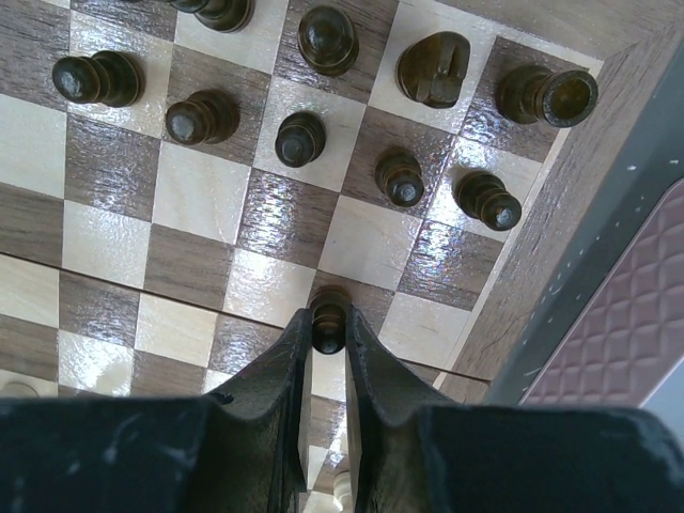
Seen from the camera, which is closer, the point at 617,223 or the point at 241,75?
the point at 241,75

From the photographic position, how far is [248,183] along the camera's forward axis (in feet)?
0.465

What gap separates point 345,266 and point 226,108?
2.62 inches

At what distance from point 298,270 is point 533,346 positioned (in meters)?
0.121

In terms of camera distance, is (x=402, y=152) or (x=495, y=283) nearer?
(x=402, y=152)

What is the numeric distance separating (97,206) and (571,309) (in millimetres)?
199

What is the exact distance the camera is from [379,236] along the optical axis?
0.489ft

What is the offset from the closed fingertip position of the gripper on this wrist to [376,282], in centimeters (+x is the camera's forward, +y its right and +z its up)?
(0.7, 1.7, 1.2)

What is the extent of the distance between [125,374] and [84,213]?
0.072 metres

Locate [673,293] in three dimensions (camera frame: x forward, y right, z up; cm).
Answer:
(14.8, 11.9, -1.2)

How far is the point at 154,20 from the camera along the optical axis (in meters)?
0.123

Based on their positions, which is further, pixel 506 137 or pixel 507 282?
pixel 507 282

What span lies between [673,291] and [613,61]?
8.3cm

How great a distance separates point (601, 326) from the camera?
17.6 cm

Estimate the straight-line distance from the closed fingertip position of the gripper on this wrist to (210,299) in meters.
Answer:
0.048

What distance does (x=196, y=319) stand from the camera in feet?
0.538

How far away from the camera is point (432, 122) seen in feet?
0.436

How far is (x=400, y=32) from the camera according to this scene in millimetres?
123

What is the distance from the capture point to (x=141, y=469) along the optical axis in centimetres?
3.1

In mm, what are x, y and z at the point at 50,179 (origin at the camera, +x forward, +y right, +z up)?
(142, -100, 28)

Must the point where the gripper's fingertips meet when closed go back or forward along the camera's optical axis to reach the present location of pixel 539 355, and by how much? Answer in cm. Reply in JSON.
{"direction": "forward", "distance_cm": 5.0}

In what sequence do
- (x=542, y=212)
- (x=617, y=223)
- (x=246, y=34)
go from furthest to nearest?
(x=617, y=223) → (x=542, y=212) → (x=246, y=34)

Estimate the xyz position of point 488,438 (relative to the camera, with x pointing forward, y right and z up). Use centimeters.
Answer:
(3.3, 1.2, -1.4)

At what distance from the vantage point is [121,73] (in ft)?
0.392

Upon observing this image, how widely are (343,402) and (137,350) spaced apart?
0.291 ft

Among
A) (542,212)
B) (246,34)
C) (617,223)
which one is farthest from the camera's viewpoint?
(617,223)

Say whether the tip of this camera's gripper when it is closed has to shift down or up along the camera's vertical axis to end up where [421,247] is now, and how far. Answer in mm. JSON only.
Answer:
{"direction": "up", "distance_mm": 25}
